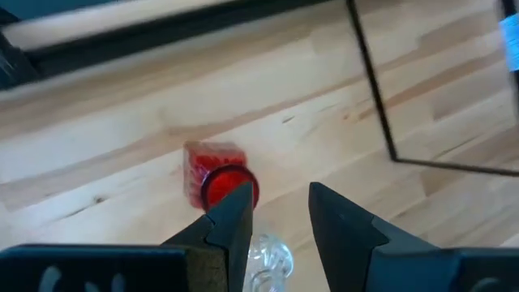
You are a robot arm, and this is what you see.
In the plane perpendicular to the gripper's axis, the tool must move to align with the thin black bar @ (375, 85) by 13 centimetres right and 2 centimetres up.
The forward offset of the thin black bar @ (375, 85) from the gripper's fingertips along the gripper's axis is 23 centimetres.
